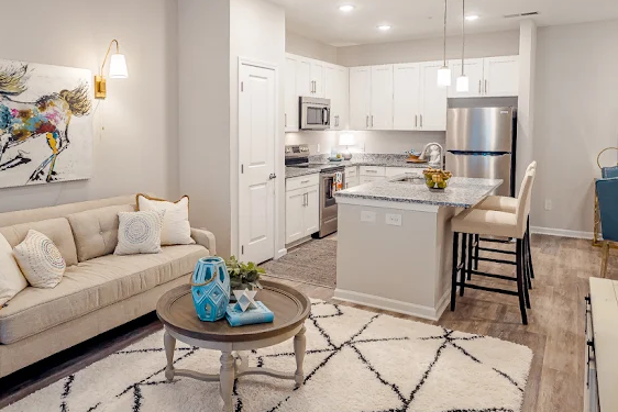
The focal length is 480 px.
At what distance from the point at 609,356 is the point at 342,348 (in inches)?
72.7

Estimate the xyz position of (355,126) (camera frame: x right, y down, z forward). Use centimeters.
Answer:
(65, -119, 718)

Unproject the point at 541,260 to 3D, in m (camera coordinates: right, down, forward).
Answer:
(2.32, 0.52, 5.32)

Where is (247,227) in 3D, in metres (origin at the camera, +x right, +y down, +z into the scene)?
(-0.62, 0.20, 4.70)

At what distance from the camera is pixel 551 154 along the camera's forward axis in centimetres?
635

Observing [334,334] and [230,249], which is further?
[230,249]

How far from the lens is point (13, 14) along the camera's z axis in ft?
9.95

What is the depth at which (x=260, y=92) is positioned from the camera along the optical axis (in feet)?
15.5

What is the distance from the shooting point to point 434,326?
357cm

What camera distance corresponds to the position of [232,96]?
14.1ft

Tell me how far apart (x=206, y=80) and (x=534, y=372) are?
3.35 metres

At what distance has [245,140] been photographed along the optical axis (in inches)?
179

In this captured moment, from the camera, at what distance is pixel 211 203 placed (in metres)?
4.52

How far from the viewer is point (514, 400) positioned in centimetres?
273

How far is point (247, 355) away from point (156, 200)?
1.52m

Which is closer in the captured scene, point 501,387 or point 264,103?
point 501,387

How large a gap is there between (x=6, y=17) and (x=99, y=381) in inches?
97.0

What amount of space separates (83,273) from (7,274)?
524 millimetres

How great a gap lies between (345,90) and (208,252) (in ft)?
13.6

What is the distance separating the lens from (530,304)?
4.08 meters

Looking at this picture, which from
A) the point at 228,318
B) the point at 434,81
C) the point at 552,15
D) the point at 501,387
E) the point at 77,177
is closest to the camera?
the point at 228,318

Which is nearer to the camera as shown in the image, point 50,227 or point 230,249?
point 50,227

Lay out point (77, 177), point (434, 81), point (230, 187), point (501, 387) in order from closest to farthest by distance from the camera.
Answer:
point (501, 387)
point (77, 177)
point (230, 187)
point (434, 81)
